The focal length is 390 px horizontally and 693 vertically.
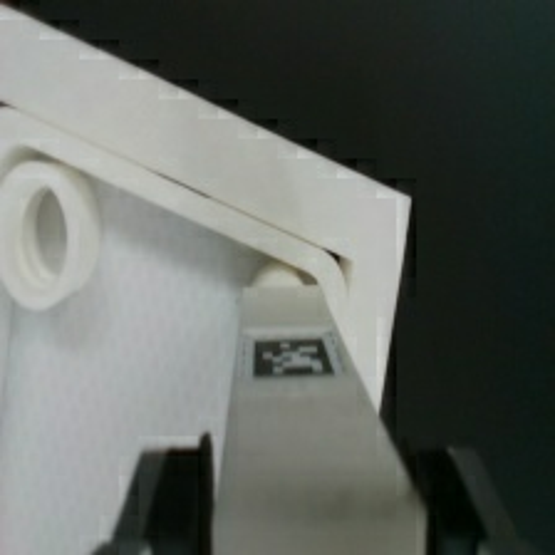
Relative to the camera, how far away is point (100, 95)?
15.7cm

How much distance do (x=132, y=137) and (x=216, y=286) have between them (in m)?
0.05

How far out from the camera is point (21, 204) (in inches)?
6.20

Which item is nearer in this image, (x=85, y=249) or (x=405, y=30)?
(x=85, y=249)

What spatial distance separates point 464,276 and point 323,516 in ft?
0.50

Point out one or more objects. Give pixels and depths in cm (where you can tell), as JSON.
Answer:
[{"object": "leg", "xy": [303, 410]}, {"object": "round socket", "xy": [38, 236], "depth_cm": 17.3}]

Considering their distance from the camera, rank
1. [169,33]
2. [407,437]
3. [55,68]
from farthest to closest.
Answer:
[407,437] → [169,33] → [55,68]

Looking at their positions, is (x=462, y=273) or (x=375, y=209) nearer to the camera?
(x=375, y=209)

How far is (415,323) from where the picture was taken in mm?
200

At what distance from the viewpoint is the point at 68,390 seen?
0.18 metres

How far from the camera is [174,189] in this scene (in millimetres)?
159

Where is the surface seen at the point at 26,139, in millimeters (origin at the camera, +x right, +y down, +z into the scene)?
(-100, -29, 154)

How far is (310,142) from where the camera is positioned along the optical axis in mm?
191

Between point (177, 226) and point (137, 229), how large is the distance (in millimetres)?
18

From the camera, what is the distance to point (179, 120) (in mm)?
160

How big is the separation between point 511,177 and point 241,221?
0.454ft

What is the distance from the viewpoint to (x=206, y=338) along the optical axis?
0.622 feet

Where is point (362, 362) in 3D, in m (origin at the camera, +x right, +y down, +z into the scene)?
(0.036, 0.022, 0.171)
